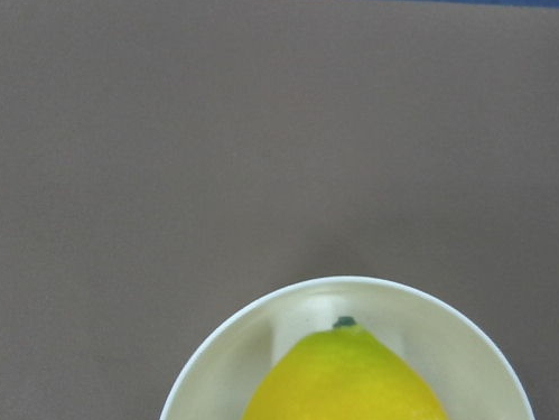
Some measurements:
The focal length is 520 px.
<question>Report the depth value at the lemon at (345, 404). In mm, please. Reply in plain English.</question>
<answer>Measured from the camera, the lemon at (345, 404) is 139mm away.</answer>
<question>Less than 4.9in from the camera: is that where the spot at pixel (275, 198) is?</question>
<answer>No.</answer>
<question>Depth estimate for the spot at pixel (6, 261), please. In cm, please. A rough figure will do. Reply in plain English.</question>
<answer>The range from the camera to the spot at pixel (6, 261) is 20cm.</answer>
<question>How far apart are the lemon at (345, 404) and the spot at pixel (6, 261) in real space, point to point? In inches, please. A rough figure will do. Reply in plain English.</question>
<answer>Straight-line distance, the lemon at (345, 404) to the spot at pixel (6, 261): 6in.</answer>
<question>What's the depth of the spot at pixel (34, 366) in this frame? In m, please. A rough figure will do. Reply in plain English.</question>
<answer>The depth of the spot at pixel (34, 366) is 0.20m.</answer>
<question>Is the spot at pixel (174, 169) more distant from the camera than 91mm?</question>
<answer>Yes.</answer>
